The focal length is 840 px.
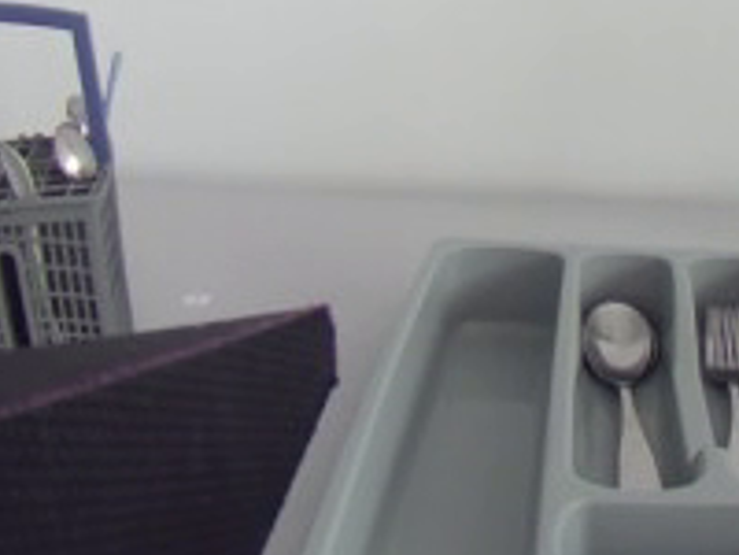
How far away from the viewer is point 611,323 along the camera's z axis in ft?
1.591

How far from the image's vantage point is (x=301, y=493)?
0.396 metres

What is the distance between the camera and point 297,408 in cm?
10.0

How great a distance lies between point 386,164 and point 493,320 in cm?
33.3

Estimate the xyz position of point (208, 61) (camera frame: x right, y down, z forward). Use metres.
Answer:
(-0.169, -0.210, 0.828)

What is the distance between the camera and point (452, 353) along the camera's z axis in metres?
0.509

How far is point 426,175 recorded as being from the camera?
827mm

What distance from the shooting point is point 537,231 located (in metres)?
0.709

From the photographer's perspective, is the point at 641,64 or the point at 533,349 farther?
the point at 641,64

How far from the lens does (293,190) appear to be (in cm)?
84.0

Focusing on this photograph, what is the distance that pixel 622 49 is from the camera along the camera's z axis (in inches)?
29.08

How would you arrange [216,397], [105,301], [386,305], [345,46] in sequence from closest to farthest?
[216,397] → [105,301] → [386,305] → [345,46]

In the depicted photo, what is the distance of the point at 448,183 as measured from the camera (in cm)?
82.5

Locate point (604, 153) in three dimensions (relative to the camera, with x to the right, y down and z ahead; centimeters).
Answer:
(22.5, -11.9, 78.2)

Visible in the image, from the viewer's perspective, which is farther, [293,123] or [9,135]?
[9,135]

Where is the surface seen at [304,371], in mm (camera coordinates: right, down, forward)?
(-8, 11, 101)

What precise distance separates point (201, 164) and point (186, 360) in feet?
2.697

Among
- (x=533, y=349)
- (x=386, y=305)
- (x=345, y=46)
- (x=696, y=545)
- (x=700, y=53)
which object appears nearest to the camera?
(x=696, y=545)

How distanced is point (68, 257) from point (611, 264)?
0.318 metres

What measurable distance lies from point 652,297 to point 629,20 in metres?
0.349

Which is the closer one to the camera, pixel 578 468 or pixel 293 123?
pixel 578 468

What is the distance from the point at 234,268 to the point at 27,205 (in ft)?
0.807

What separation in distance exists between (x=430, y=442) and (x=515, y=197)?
421 millimetres
